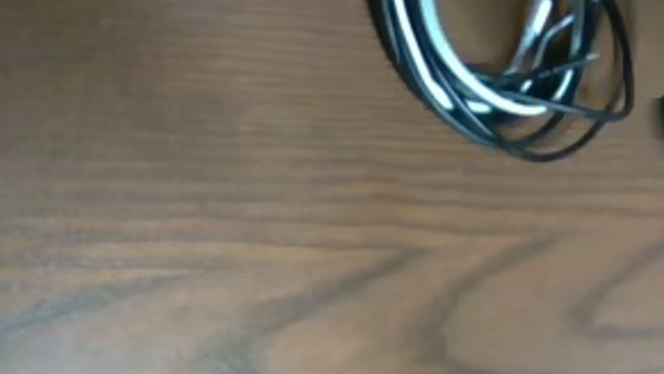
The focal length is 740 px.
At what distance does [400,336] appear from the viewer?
1.087ft

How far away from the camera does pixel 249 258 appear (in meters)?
0.301

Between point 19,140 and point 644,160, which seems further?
point 644,160

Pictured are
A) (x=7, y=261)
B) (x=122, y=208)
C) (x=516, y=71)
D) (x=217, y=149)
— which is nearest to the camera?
(x=7, y=261)

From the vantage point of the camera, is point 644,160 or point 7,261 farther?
point 644,160

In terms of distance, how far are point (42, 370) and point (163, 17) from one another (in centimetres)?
14.2

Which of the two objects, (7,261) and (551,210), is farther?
(551,210)

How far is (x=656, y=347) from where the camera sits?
0.409 m

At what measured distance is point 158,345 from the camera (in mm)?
280

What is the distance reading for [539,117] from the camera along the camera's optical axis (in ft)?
1.257

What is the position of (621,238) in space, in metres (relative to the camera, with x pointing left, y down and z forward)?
(-0.157, 0.028, 0.404)

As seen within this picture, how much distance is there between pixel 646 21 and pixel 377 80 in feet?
0.610

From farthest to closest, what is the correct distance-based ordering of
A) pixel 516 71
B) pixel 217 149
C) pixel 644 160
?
1. pixel 644 160
2. pixel 516 71
3. pixel 217 149

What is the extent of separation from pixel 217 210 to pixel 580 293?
0.661 feet

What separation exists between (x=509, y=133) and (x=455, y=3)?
68 millimetres

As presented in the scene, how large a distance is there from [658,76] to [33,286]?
35.0cm

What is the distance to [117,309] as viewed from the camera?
274mm

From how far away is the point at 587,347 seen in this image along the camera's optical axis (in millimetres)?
384

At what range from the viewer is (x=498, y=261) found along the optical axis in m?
0.362

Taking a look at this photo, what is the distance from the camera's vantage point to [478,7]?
0.371 m

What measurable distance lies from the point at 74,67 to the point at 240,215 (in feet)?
0.277

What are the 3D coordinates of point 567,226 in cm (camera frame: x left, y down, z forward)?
(-12.1, 2.1, 38.5)

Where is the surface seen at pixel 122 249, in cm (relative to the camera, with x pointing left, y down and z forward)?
(7.9, 2.4, 27.7)
